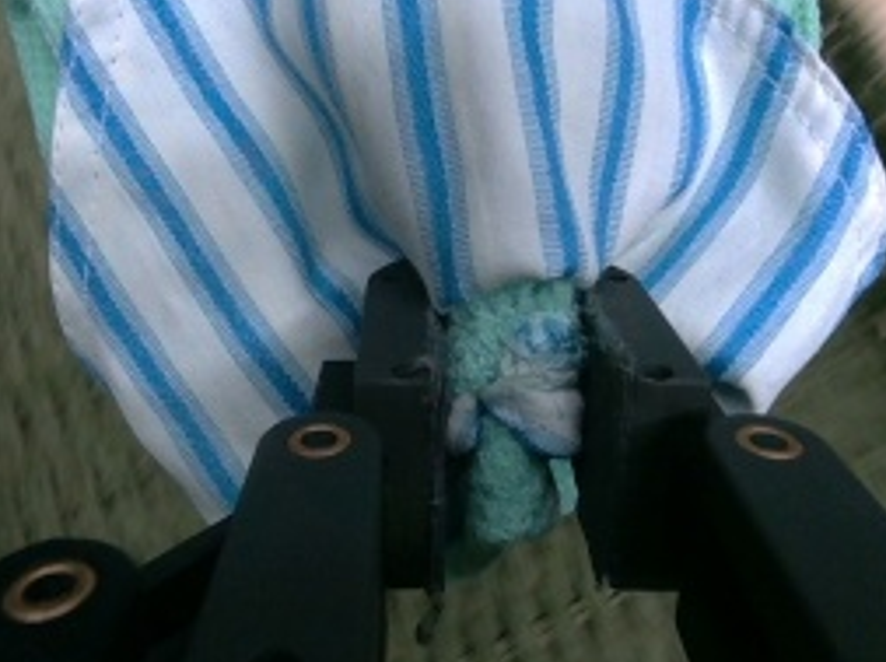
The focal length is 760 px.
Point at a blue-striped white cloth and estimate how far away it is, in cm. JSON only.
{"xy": [428, 57], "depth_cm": 8.6}
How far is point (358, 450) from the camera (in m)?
0.070
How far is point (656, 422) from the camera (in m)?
0.076
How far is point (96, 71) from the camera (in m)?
0.097
